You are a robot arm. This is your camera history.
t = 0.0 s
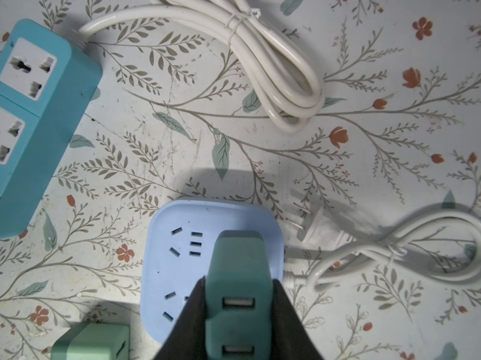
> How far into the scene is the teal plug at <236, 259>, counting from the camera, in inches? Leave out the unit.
3.4
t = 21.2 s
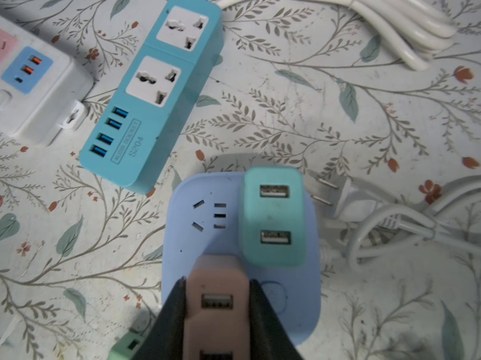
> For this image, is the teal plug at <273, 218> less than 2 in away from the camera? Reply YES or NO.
NO
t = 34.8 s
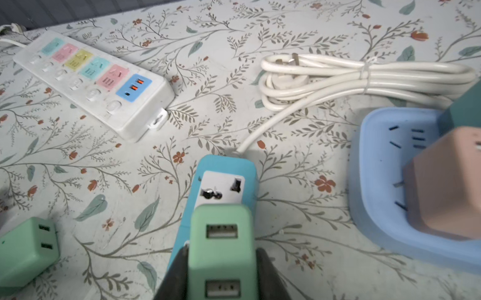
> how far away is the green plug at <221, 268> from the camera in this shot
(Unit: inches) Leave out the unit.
3.0
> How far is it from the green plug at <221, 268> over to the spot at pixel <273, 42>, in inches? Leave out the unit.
10.6
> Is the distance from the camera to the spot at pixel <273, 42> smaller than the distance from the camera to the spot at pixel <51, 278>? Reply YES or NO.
NO
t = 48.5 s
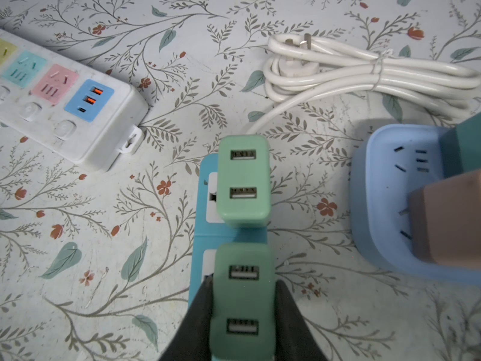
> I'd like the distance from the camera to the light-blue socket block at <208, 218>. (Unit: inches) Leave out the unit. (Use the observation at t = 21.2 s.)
5.1
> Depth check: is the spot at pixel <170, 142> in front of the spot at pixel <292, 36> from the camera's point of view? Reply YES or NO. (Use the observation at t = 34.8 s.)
YES
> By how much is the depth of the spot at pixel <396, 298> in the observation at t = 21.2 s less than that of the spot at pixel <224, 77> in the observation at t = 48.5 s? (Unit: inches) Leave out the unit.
2.1
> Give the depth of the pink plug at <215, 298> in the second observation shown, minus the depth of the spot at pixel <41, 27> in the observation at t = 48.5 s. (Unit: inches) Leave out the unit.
-7.0
